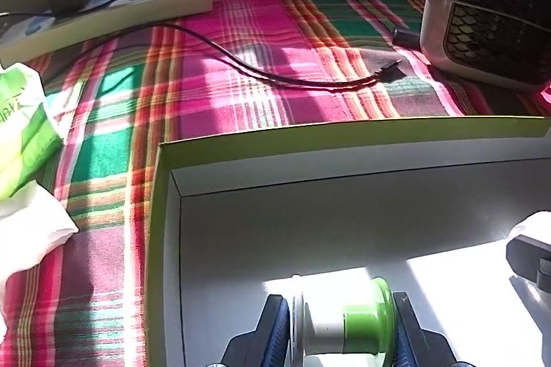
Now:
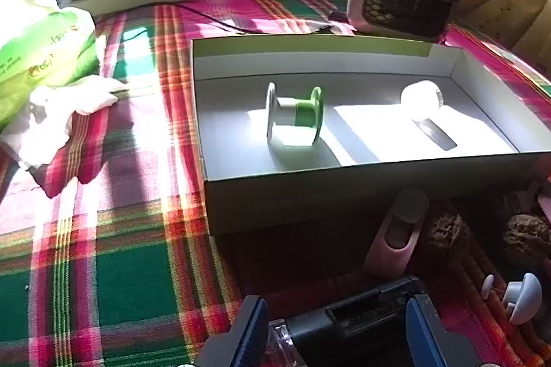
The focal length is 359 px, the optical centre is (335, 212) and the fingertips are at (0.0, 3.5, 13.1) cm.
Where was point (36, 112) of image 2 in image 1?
out of view
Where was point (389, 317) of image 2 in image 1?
out of view
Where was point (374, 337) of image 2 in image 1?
out of view
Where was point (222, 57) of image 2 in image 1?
[227, 165]
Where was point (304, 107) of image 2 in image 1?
[358, 327]
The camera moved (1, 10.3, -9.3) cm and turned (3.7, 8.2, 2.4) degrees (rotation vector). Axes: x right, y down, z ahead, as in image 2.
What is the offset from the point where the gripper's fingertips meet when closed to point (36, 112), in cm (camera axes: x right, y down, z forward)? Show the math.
In image 1: out of view, so can't triangulate
Depth ≈ 17.0 cm
Right of the camera ≈ -19.9 cm
Down from the camera ≈ -6.7 cm
Offset = (right, down, depth) − fingertips = (-19.9, -6.7, 17.0) − (0.0, 3.5, 13.1) = (-19.9, -10.2, 3.9) cm
If I closed now, would that point be between the fingertips? no
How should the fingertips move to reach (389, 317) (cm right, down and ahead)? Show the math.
In image 1: out of view, so can't triangulate
Depth ≈ 13.3 cm
Right of the camera = (x − centre x) × depth / focal length = (389 − 335) × 13.3 / 359 = 2.0 cm
Down from the camera = (y − centre y) × depth / focal length = (317 − 212) × 13.3 / 359 = 3.9 cm
Offset = (right, down, depth) − fingertips = (2.0, 3.9, 13.3) − (0.0, 3.5, 13.1) = (2.0, 0.4, 0.2) cm
If I closed now, would that point be between the fingertips? maybe
